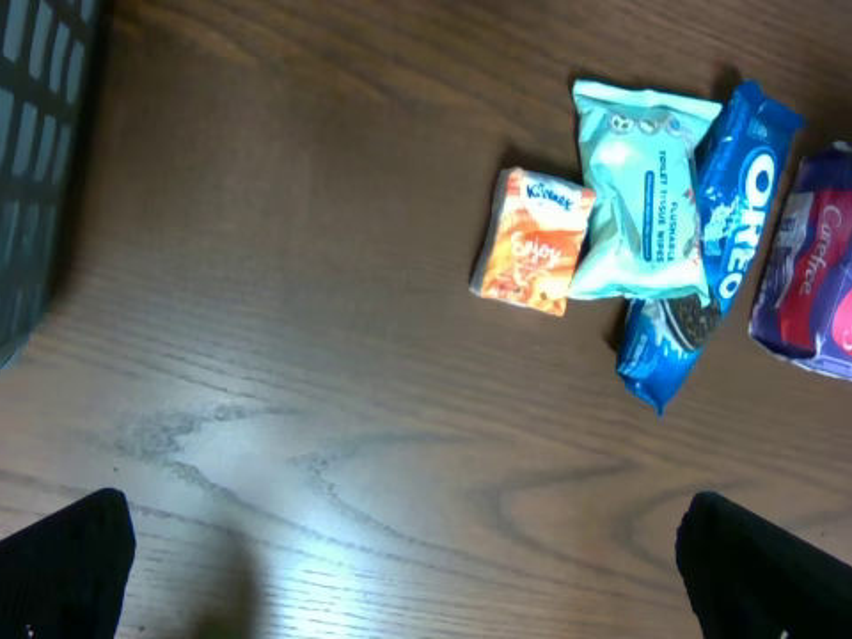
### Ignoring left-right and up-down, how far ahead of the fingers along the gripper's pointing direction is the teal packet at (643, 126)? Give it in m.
0.254

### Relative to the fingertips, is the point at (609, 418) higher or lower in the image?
higher

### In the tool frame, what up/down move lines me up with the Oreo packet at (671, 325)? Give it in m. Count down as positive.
0.077

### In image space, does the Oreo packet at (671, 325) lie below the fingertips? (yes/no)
no

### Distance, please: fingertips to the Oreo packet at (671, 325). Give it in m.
0.287

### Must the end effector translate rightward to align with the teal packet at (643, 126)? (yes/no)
yes

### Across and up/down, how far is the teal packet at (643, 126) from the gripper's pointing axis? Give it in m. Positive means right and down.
0.130, -0.030

